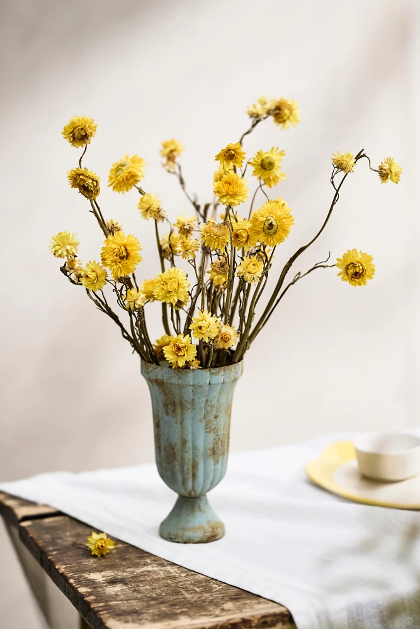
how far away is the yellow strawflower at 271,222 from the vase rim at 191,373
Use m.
0.2

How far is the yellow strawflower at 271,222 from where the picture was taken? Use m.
1.2

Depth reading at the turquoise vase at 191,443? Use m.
1.3

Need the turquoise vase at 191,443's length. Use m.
0.2

